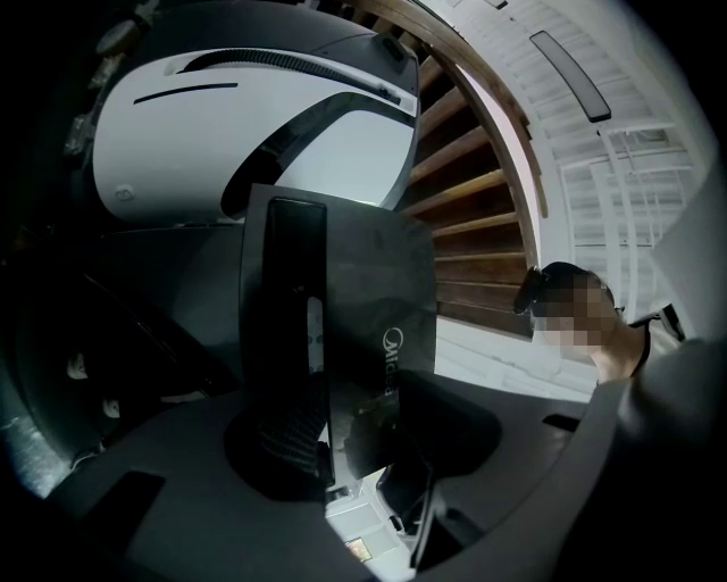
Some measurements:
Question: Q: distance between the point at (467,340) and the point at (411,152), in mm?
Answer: 1958 mm

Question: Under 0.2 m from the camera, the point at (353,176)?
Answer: no

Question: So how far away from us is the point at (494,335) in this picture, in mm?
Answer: About 1462 mm.

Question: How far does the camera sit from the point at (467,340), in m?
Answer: Roughly 1.750 m from the viewpoint.

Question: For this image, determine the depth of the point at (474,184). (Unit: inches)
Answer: Depth: 41.3 in.

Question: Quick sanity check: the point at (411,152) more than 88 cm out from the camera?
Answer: no

